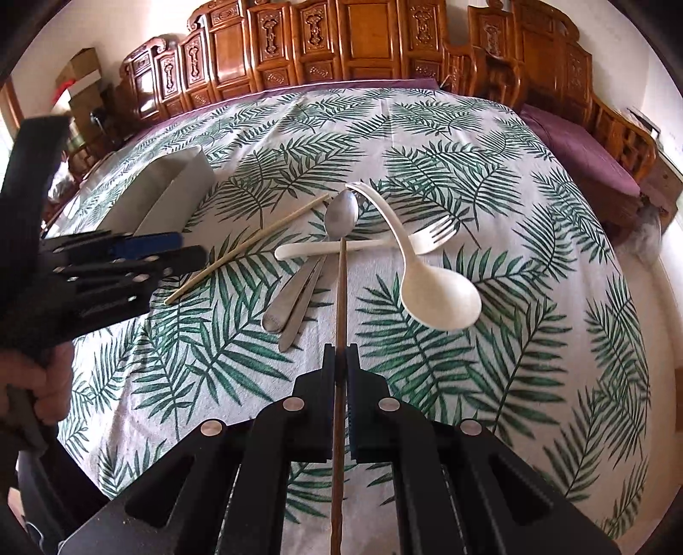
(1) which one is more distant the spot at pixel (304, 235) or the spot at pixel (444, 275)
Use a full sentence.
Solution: As for the spot at pixel (304, 235) and the spot at pixel (444, 275), the farther away is the spot at pixel (304, 235).
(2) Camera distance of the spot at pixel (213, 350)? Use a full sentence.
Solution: Along the camera's viewing axis, the spot at pixel (213, 350) is 18.0 cm out.
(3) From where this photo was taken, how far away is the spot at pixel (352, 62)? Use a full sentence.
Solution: Looking through the camera, the spot at pixel (352, 62) is about 84.6 cm away.
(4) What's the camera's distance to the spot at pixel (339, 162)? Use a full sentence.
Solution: The spot at pixel (339, 162) is at a depth of 29.6 cm.
